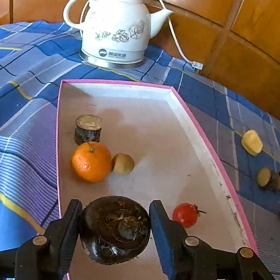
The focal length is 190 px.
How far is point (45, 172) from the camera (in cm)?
18.7
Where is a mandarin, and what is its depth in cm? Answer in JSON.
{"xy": [91, 161], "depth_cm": 17.5}
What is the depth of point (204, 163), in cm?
23.5
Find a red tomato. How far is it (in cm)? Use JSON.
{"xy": [185, 214], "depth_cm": 16.6}
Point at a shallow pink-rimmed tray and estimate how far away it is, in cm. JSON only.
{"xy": [215, 161], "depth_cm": 21.6}
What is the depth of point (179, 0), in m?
0.362
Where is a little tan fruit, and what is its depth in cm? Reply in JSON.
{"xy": [123, 163], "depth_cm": 19.4}
